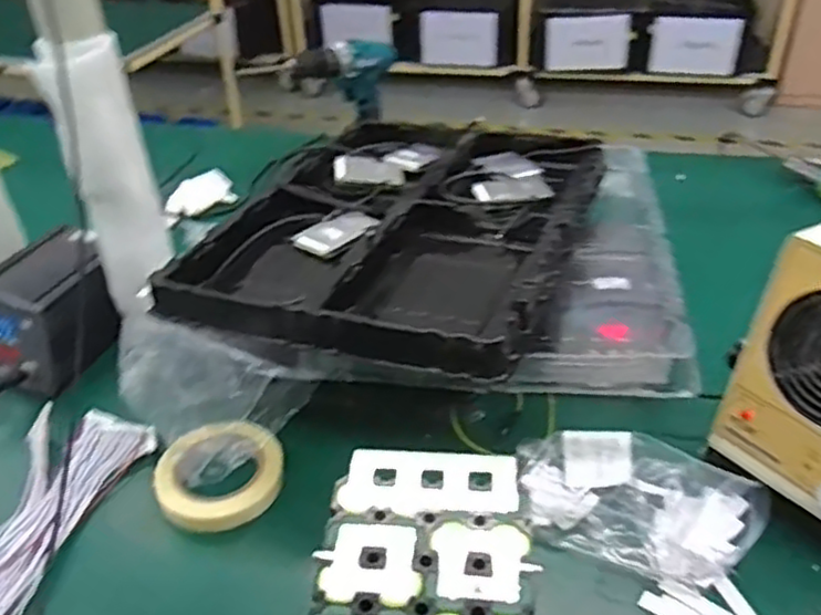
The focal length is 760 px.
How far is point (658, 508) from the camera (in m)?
0.65
